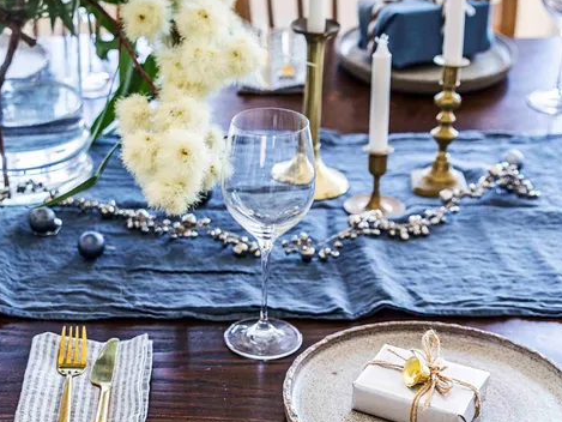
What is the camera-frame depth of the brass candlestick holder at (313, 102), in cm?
129.6
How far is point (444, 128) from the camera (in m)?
1.334
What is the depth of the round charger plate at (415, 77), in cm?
161.1
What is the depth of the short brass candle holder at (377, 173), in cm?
130.0
